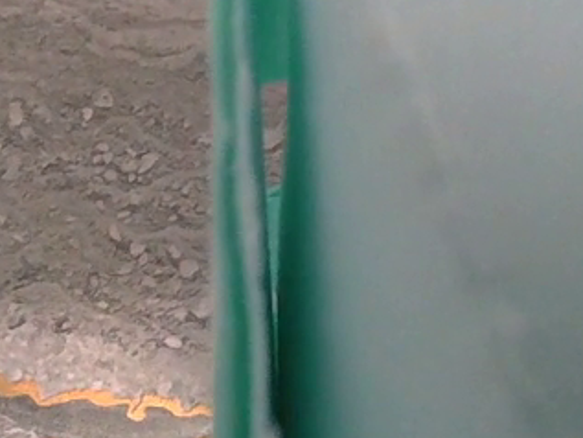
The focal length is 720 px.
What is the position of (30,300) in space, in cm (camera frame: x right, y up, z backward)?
(-4.3, -1.3, -11.9)

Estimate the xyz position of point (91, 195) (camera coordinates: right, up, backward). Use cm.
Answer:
(-3.3, 0.4, -11.9)

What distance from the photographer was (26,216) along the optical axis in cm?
11.6

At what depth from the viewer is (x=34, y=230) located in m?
0.117

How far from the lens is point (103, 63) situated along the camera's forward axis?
4.58 inches

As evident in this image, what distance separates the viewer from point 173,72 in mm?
120

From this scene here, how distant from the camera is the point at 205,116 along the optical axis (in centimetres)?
12.3

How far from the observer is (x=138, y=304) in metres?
0.125

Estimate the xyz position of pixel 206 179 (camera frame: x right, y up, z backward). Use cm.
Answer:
(-1.5, 0.7, -12.5)

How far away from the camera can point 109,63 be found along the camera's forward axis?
0.117m

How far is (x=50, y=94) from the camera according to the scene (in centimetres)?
11.4

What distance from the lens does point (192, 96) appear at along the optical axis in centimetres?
12.2
